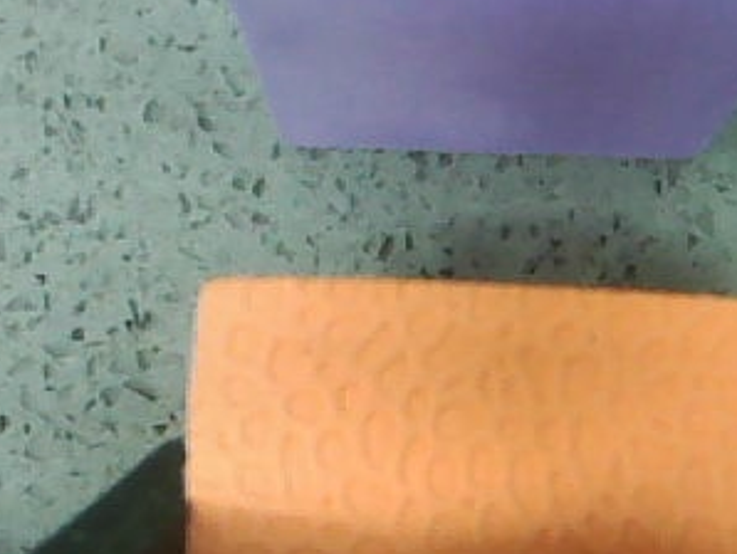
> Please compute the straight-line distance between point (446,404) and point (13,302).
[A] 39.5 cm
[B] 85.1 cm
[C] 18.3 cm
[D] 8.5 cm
D
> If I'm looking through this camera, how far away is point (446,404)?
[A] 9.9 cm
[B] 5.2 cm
A
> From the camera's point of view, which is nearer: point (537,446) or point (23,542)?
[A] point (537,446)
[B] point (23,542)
A
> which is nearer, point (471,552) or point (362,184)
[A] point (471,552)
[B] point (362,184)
A
